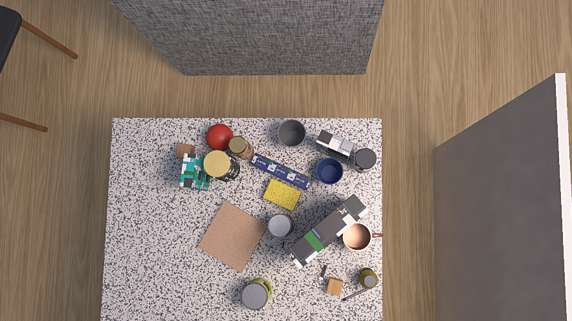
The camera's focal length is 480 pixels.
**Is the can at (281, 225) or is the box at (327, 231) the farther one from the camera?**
the can

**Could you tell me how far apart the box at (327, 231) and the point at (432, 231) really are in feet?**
approx. 3.7 feet

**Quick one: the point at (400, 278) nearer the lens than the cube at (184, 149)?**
no

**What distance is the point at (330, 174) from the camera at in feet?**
approx. 4.6 feet

